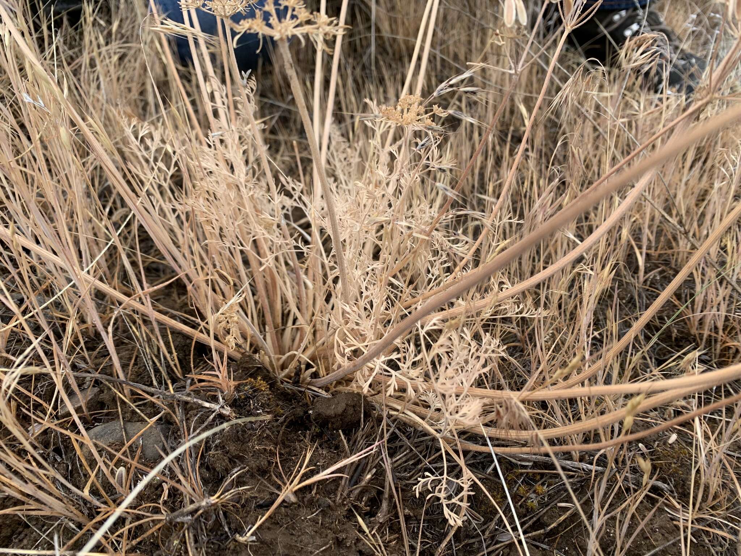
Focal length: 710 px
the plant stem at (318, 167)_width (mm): 5
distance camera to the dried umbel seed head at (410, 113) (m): 0.558
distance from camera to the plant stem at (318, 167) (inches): 20.2
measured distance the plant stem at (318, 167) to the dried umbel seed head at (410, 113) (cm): 9.7
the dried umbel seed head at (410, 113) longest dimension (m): 0.053
